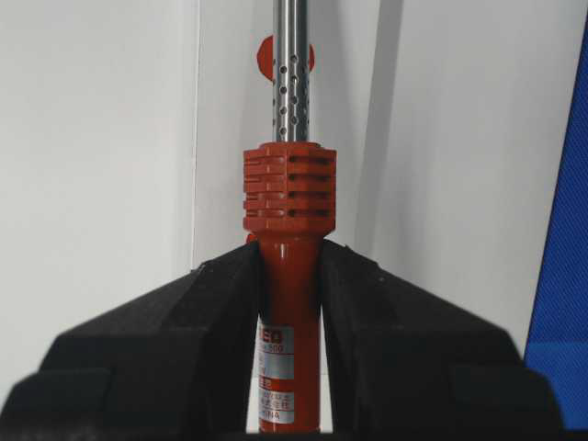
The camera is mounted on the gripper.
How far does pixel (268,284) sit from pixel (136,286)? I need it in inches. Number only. 3
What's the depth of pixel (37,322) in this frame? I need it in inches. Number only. 8
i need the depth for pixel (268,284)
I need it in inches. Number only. 6
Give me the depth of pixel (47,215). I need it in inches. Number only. 8
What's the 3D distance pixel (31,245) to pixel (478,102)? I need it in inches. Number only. 6
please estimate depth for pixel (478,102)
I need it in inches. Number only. 8
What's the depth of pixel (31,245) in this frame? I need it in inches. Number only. 8
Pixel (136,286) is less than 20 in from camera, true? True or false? True
